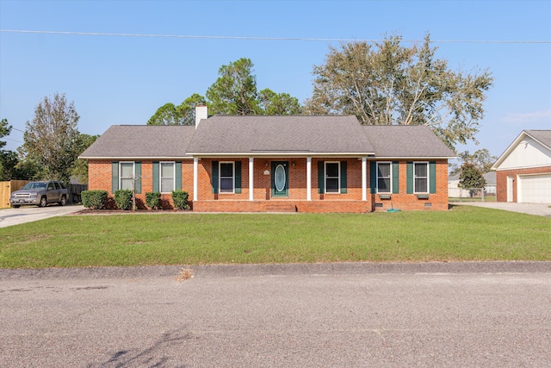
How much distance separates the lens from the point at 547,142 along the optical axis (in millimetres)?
27969

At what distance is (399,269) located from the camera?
280 inches

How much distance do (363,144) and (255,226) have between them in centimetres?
1027

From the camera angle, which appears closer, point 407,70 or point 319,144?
point 319,144

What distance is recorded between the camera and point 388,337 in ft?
13.2

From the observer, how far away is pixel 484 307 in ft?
16.5

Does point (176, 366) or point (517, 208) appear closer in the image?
point (176, 366)

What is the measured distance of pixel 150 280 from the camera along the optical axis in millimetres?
6570

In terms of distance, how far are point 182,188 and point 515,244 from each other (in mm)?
16879

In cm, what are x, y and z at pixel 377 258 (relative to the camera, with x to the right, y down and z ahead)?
(200, 145, 754)

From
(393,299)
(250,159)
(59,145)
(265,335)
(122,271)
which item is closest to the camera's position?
(265,335)

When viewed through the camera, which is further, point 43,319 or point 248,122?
point 248,122

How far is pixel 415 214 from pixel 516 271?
11012 millimetres

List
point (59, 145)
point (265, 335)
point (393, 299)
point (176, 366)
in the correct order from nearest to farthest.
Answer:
point (176, 366)
point (265, 335)
point (393, 299)
point (59, 145)

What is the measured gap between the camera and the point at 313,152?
20.0 m

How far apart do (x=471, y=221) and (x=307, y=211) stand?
7.39m

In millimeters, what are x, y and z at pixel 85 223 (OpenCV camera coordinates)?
(-6792, 1417, 13781)

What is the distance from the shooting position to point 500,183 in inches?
1325

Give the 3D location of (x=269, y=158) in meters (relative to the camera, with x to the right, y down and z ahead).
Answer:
(-0.36, -1.42, 21.19)

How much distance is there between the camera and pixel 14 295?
5.71m

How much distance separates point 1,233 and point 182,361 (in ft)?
34.0

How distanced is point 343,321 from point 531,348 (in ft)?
6.12

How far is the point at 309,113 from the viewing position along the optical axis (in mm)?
42406
